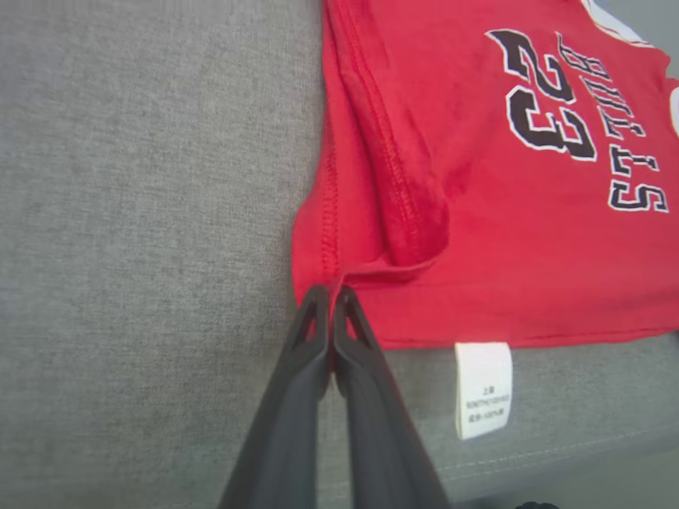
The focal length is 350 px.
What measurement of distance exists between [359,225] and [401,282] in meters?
0.03

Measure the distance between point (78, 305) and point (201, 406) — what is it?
0.05m

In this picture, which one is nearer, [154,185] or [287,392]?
[287,392]

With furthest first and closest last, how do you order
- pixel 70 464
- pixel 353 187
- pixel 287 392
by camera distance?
pixel 353 187 → pixel 70 464 → pixel 287 392

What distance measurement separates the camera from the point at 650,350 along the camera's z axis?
20.7cm

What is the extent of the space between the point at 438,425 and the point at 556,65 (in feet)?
0.83

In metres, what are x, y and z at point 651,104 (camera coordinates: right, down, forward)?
(0.268, -0.129, 0.289)

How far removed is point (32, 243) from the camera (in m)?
0.10

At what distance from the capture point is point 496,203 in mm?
176

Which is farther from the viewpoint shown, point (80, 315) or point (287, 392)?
point (80, 315)

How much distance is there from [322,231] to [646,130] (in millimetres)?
295

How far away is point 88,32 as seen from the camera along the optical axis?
0.418 feet

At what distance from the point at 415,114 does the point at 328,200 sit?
7.3cm

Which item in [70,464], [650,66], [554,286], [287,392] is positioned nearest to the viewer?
[287,392]

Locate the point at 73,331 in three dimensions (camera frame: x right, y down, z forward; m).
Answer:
(-0.078, 0.023, 0.101)

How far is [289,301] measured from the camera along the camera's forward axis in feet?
0.42

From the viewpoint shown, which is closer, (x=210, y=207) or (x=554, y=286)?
(x=210, y=207)

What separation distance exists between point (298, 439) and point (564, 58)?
12.35 inches

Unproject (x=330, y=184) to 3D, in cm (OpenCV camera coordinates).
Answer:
(-0.3, -2.8, 14.0)

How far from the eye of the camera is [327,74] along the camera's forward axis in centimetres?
15.9

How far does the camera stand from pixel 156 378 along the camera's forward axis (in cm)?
10.7

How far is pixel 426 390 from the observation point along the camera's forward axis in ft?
0.47

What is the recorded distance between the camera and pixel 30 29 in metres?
0.12
